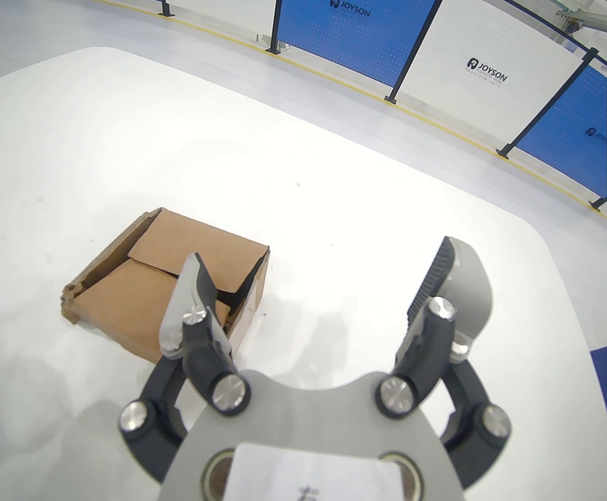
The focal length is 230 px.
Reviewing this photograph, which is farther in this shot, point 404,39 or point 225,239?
point 404,39

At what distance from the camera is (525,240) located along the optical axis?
1.363 feet

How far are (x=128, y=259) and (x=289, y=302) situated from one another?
0.448ft

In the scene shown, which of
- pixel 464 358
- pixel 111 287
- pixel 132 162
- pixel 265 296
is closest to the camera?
pixel 464 358

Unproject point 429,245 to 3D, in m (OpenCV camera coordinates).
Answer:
(0.169, 0.010, 0.327)

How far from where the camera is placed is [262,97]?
1950 mm

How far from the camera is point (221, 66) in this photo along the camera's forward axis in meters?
2.08

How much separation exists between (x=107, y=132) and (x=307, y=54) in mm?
3169

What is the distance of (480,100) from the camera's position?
2354mm

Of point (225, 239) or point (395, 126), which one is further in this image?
point (395, 126)

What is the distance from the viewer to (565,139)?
2.26 meters

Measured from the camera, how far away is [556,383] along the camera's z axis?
0.24 m

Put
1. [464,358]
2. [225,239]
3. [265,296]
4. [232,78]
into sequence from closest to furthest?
[464,358], [225,239], [265,296], [232,78]

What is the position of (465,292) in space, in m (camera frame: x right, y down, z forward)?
(0.052, 0.018, 0.078)

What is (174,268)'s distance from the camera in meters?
0.12

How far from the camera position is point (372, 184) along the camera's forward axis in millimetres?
377

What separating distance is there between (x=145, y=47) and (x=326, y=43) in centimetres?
185.4

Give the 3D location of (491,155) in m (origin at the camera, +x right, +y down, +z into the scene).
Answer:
(2.035, -0.941, 2.561)

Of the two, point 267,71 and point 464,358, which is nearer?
point 464,358

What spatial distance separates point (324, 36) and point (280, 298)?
3.21 metres

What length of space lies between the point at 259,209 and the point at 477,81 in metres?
3.06

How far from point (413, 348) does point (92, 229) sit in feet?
0.91

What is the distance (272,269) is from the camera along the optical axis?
23.4 cm
